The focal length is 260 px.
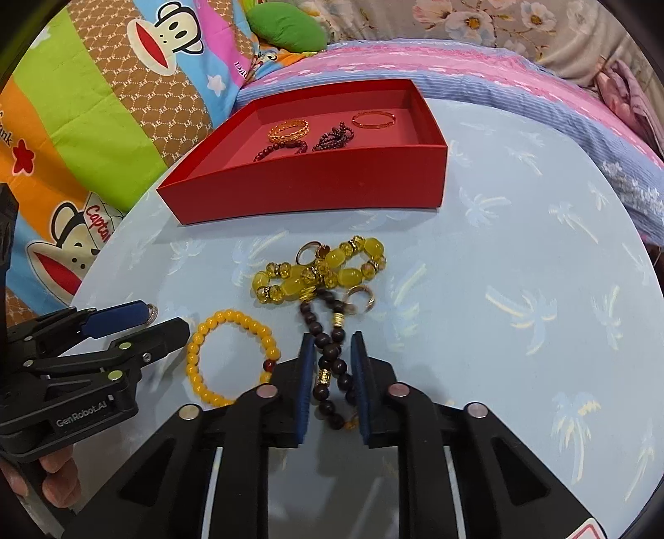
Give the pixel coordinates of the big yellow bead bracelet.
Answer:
[320, 272]

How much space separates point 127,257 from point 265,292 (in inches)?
8.26

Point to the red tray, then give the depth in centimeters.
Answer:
[307,189], 17.2 centimeters

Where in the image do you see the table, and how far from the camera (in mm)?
(519,257), 136 mm

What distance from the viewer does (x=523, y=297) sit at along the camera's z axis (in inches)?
4.75

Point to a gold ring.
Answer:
(360, 299)

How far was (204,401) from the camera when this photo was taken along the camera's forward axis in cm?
12.3

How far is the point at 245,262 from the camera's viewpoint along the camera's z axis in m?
0.177

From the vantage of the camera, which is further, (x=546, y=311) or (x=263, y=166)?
(x=263, y=166)

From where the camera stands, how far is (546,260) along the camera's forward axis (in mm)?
129

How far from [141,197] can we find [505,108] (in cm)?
62.6

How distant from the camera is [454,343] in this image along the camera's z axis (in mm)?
118

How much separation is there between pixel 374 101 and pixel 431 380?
1.159ft

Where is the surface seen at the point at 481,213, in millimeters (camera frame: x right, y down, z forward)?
(109, -48, 162)

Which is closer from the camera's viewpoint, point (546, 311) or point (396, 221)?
point (546, 311)

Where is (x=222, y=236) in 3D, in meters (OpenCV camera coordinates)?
(-0.093, -0.035, 0.200)

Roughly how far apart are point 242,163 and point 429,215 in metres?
0.227

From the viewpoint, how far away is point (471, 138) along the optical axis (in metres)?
0.227

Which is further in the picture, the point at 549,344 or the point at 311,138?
the point at 311,138

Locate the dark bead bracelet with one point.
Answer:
(330, 365)

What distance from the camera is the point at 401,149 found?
0.442 feet

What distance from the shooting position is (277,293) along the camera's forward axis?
0.148 metres
